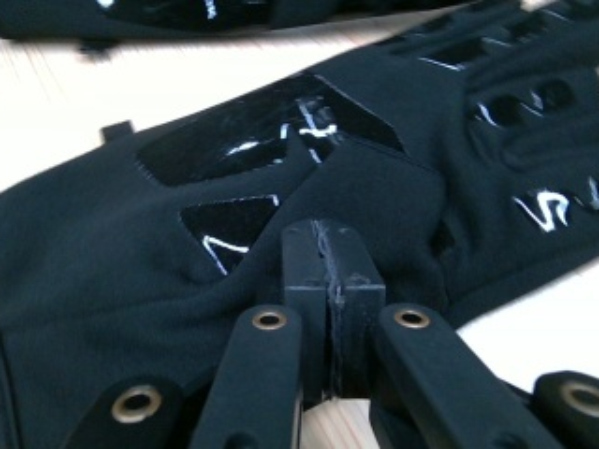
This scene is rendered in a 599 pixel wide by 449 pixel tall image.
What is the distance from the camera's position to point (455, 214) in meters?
0.125

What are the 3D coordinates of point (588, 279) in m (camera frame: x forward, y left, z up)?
(0.113, -0.079, -0.015)

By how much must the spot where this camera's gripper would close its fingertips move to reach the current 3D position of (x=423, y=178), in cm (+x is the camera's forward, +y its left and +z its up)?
(1.6, -3.5, 2.1)

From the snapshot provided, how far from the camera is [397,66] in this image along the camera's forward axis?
16.1 centimetres

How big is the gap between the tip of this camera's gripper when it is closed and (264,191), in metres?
0.025

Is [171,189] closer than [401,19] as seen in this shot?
Yes

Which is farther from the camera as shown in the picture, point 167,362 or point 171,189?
point 171,189

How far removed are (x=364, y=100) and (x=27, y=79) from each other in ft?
0.430

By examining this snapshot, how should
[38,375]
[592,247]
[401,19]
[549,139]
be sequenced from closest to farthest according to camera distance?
1. [38,375]
2. [592,247]
3. [549,139]
4. [401,19]

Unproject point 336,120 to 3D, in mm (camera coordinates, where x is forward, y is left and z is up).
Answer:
(142, -13, 36)

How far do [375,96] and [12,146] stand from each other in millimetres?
132

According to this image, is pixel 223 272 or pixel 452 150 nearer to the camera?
pixel 223 272

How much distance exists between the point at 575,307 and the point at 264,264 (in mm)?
82

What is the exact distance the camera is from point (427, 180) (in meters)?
0.128

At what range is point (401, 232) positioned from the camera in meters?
0.116

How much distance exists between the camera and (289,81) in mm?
153

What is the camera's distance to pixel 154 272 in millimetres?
106

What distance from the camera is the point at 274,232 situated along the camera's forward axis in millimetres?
111

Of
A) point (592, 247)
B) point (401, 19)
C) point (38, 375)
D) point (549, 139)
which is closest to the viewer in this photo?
point (38, 375)

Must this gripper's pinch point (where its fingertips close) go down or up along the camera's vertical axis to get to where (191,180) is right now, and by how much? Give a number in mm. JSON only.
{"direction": "up", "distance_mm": 20}

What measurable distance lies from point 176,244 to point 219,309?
0.076 ft

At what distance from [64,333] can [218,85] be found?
0.105m

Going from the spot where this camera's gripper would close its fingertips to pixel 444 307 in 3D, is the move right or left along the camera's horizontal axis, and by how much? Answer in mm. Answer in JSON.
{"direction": "right", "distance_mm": 34}

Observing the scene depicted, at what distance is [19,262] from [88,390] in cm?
4.2

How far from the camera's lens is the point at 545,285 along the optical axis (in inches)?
4.41

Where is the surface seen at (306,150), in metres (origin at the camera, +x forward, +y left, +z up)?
(0.134, -0.002, 0.024)

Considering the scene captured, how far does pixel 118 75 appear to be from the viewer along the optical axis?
157 mm
